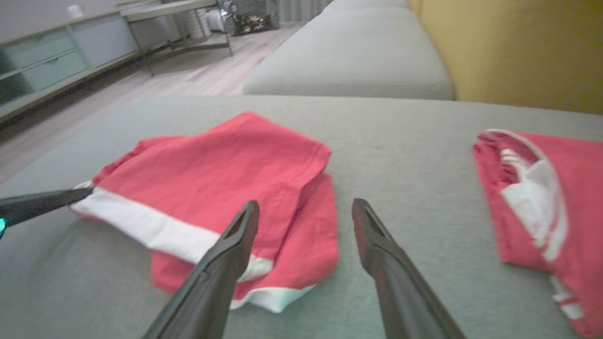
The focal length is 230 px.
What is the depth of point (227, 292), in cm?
7.3
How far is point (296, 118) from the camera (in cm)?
35.7
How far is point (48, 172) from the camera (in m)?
0.348
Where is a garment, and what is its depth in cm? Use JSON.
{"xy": [212, 170], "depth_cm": 21.9}
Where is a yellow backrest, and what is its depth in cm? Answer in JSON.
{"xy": [518, 47], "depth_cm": 39.5}
